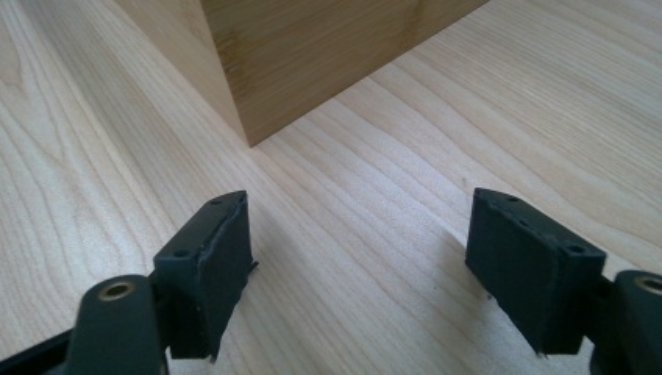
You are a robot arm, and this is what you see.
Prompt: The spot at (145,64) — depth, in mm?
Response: 148 millimetres

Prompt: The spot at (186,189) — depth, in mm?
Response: 116 millimetres

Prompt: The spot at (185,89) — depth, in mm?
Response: 140 millimetres

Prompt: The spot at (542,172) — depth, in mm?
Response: 119 millimetres

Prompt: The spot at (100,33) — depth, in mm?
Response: 160 millimetres

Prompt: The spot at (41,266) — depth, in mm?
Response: 103 millimetres

